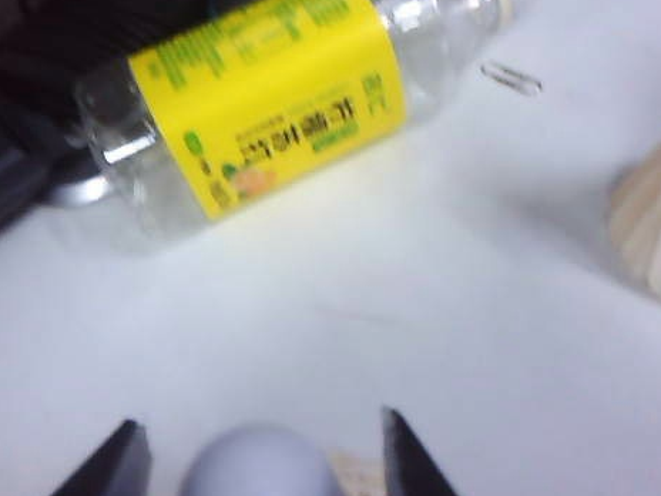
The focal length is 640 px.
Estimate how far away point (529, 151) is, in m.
0.237
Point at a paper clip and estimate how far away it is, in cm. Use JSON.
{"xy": [513, 80], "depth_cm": 26.3}
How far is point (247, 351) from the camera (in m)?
0.207
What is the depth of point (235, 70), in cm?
21.3
